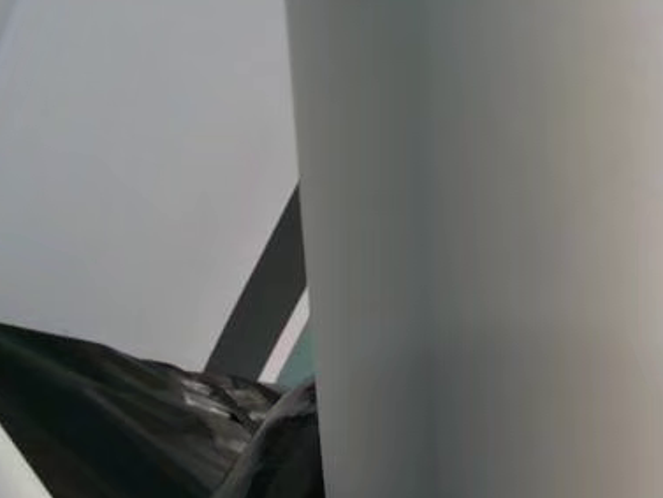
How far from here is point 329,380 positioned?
0.202 feet

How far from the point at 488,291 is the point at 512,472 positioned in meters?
0.01

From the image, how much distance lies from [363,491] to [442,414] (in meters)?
0.01

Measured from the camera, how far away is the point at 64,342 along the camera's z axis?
59.6 centimetres

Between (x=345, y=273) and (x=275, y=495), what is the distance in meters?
0.02

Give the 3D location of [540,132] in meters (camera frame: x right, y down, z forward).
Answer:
(0.016, -0.009, 0.053)

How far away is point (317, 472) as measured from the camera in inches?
2.58

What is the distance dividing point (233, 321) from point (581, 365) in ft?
2.42

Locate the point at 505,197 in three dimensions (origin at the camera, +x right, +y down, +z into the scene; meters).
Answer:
(0.013, -0.004, 0.053)

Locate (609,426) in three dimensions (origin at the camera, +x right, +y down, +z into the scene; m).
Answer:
(0.021, 0.014, 0.052)

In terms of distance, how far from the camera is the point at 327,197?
61 millimetres

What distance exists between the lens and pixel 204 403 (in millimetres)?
619

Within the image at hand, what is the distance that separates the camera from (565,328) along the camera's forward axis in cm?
5.2

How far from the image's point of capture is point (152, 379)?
615mm

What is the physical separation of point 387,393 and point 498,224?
0.052 feet

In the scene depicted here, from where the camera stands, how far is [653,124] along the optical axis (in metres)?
0.05

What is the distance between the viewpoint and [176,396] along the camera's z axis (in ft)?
1.98
